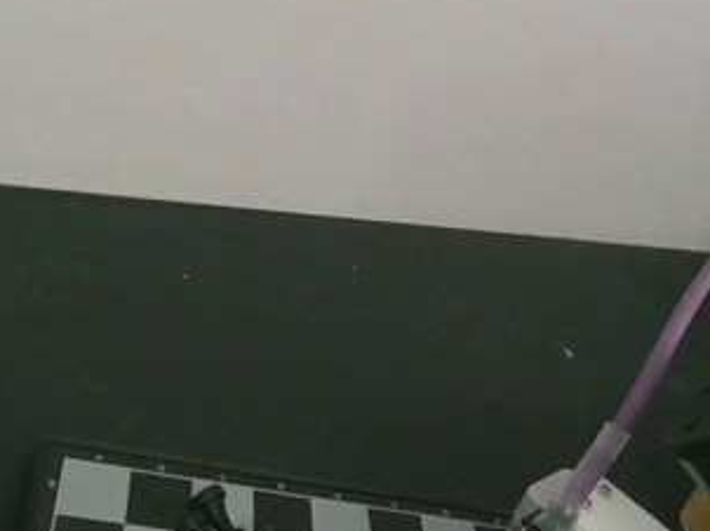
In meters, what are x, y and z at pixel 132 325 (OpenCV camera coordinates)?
(-0.136, 0.036, 0.565)

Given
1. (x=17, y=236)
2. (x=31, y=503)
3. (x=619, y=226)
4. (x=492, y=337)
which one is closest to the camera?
(x=31, y=503)

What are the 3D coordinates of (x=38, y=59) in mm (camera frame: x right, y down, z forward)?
(-212, -138, 606)

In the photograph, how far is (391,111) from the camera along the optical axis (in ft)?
2.395

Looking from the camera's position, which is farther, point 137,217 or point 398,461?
point 137,217

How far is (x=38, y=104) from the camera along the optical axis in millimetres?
627

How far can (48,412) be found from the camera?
1.614 feet

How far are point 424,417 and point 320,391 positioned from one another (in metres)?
0.069

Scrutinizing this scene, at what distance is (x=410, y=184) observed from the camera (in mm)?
787

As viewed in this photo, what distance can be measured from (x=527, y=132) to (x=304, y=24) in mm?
239

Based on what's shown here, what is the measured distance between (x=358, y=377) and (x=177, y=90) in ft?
0.796

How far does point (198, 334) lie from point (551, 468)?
0.239m

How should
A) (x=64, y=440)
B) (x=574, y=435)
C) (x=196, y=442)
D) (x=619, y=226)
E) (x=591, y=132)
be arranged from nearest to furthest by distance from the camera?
1. (x=64, y=440)
2. (x=196, y=442)
3. (x=574, y=435)
4. (x=591, y=132)
5. (x=619, y=226)

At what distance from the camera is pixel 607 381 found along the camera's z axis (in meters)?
0.700

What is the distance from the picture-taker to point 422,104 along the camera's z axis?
28.99 inches

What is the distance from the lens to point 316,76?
68.7 cm

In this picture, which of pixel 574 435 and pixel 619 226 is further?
pixel 619 226

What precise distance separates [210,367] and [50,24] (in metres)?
0.249

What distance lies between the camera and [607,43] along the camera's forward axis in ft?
2.490

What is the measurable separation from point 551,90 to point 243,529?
472 millimetres

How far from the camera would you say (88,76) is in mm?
625

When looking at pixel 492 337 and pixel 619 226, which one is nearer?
pixel 492 337

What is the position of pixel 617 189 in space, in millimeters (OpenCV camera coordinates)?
(249, -73, 880)
